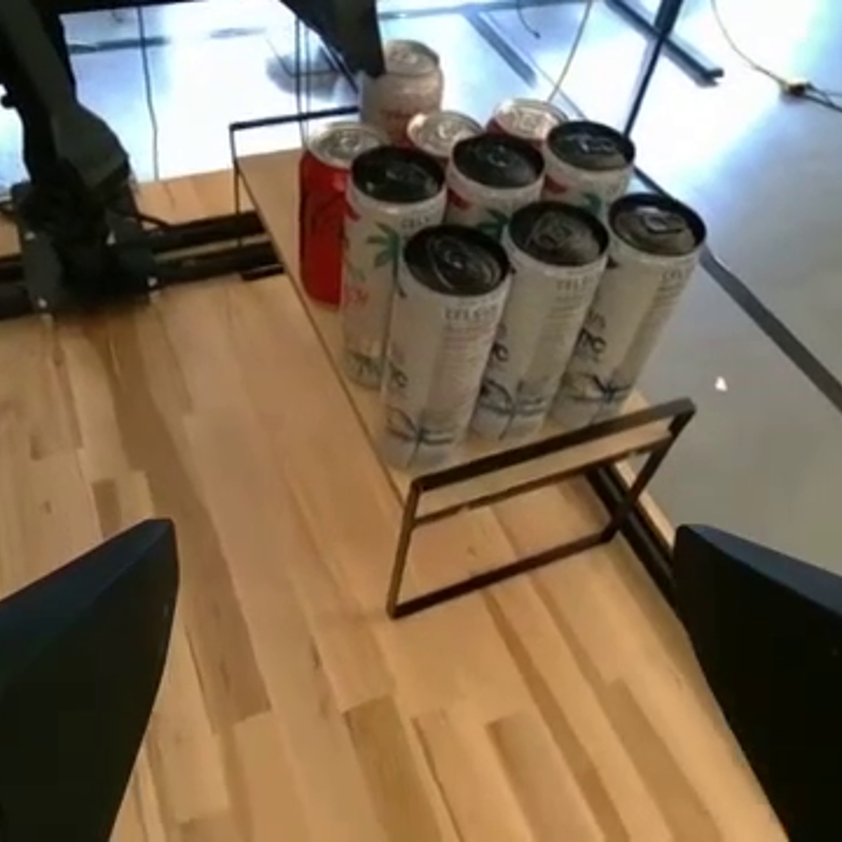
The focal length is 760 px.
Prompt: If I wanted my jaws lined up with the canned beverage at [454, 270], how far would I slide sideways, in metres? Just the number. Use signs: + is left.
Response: -0.030

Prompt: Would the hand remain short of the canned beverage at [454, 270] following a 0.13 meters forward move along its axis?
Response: yes

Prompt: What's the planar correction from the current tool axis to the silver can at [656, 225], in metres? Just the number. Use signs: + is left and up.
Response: -0.145, 0.010

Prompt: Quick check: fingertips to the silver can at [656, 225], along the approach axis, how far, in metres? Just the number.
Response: 0.334

